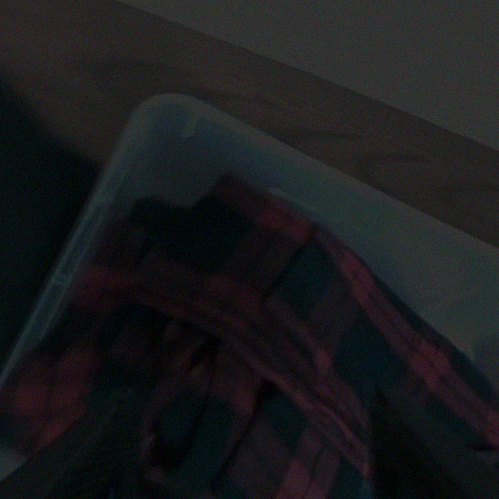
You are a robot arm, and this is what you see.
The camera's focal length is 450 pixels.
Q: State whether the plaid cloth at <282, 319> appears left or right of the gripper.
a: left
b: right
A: b
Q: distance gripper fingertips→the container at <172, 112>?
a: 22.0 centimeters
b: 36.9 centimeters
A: a
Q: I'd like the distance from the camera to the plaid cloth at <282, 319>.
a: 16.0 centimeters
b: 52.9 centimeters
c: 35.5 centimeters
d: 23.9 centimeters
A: d
